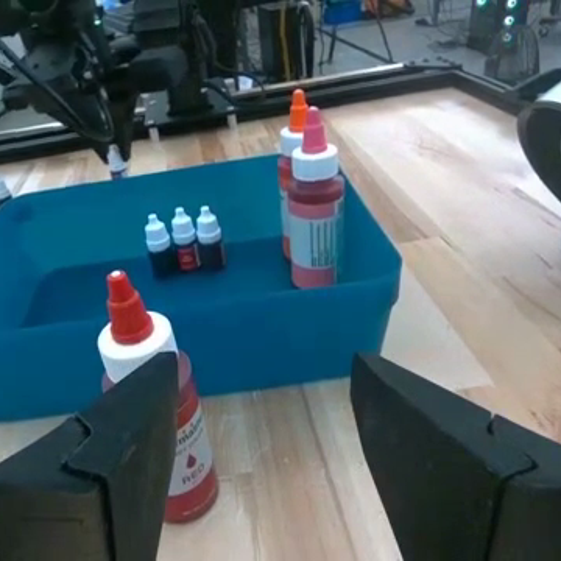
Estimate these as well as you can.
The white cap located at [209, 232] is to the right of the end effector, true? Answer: no
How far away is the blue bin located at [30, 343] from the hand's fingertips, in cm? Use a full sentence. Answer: Measured from the fingertips, the blue bin located at [30, 343] is 16.5 centimetres away.
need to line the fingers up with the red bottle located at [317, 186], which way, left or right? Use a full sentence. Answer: The lateral correction needed for the red bottle located at [317, 186] is to the right.
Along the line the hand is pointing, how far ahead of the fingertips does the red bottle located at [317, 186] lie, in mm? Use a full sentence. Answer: The gripper's remaining advance to be level with the red bottle located at [317, 186] is 205 millimetres.
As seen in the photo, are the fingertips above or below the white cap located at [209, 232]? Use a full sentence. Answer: The fingertips appear below the white cap located at [209, 232] in the photo.
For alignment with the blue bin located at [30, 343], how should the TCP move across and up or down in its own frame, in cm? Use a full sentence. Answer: Aligning the claw with the blue bin located at [30, 343] in the gripper frame takes 9.8 centimetres left and 5.6 centimetres down.
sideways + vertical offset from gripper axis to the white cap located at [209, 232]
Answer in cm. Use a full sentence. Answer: The sideways and vertical offset from the gripper's axis to the white cap located at [209, 232] is 1.4 centimetres left and 4.0 centimetres down.
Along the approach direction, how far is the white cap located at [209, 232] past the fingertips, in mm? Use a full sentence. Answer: The axial distance from the jaws to the white cap located at [209, 232] is 263 millimetres.
